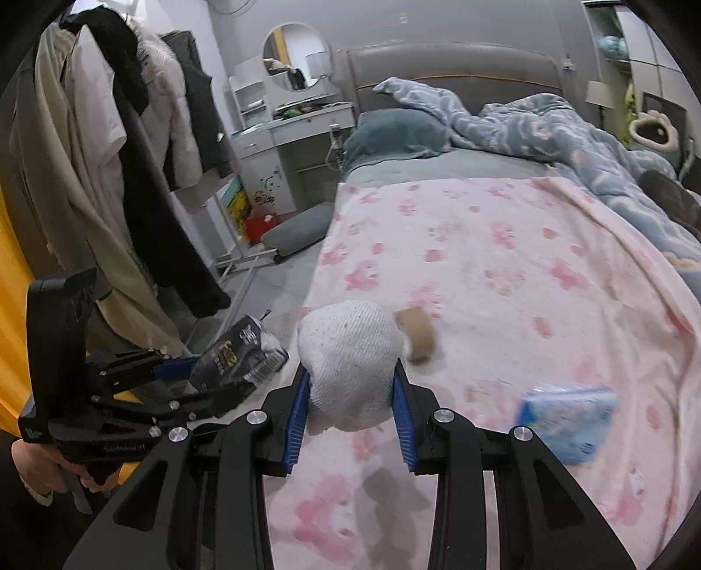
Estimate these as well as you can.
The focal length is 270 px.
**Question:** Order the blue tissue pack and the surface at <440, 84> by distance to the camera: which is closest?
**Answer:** blue tissue pack

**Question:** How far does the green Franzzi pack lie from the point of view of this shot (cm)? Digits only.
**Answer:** not in this picture

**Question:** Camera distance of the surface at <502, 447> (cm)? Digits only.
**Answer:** 6.2

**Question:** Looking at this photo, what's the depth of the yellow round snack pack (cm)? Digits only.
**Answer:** no yellow round snack pack visible

